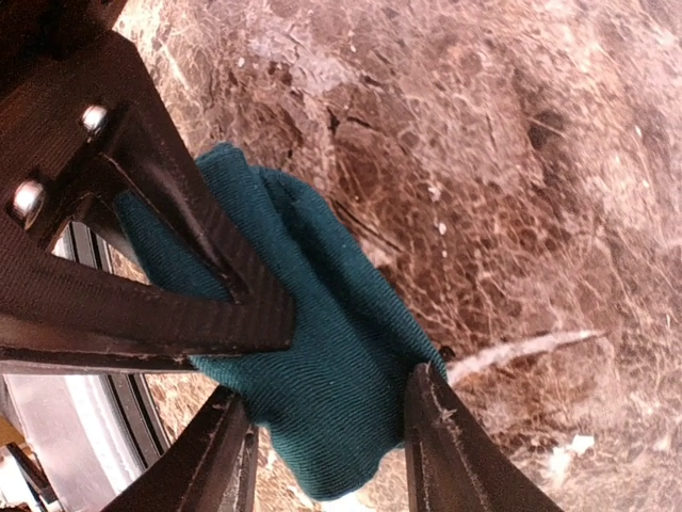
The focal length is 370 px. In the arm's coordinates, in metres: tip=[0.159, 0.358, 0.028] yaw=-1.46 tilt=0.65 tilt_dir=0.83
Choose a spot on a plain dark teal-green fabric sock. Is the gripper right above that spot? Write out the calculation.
Plain dark teal-green fabric sock: pixel (325, 395)
Going straight down, the gripper lands at: (335, 387)
Offset right in the image ~ 0.000 m
Offset up in the image ~ 0.001 m
Image right, in the arm's axes = (cos(yaw), sin(yaw)) = (cos(-1.46), sin(-1.46)) = (0.111, -0.994)
Image up, in the arm's axes = (-sin(yaw), cos(yaw)) = (0.994, 0.111)
Move = offset right * image right + offset up * image up = 0.000 * (0.111, -0.994) + 0.001 * (0.994, 0.111) = (0.001, 0.000) m
Target = tip + move = (0.159, 0.358) + (0.001, 0.000) = (0.160, 0.358) m
Length of the move = sqrt(0.001**2 + 0.000**2) = 0.001 m
Lined up (within 0.02 m)? 0.001 < 0.02, so yes
